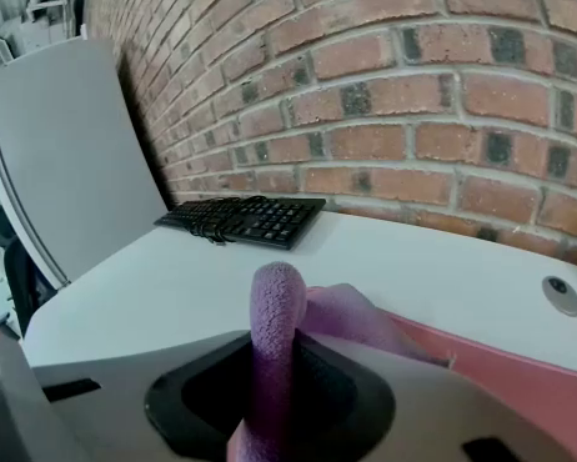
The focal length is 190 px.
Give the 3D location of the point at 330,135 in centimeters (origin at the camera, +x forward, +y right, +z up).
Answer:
(26.3, 6.4, 14.3)

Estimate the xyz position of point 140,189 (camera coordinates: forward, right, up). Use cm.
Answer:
(60.6, -57.5, 16.8)

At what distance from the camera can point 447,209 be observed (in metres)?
0.214

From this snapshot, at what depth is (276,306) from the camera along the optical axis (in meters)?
0.093

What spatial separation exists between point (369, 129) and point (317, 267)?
19.4 cm

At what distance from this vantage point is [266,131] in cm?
32.4

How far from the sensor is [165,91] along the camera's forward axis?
424 millimetres

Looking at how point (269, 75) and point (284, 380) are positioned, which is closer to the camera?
point (284, 380)

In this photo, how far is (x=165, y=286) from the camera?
227mm

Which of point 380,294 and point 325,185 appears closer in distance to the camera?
point 380,294

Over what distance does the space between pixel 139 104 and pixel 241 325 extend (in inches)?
36.34

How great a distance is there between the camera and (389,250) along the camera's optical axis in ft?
0.692

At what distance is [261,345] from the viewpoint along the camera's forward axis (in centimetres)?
8.5

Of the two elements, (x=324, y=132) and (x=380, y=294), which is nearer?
(x=380, y=294)

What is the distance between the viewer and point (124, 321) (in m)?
0.176

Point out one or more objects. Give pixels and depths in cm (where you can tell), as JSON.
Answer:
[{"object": "round grommet", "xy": [553, 295]}, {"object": "cloth", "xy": [277, 297], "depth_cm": 9.5}]

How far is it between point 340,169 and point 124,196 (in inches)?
29.50

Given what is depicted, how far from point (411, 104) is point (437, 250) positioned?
17.5 centimetres
